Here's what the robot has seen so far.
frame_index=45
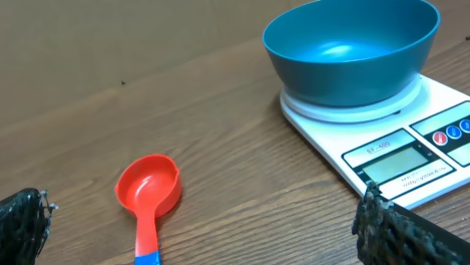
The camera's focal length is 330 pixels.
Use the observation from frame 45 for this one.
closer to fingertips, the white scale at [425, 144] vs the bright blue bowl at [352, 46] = the white scale
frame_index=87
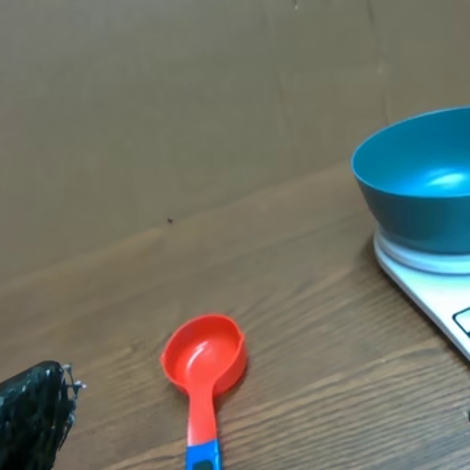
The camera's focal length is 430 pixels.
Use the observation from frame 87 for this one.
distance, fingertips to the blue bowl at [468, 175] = 37.3 cm
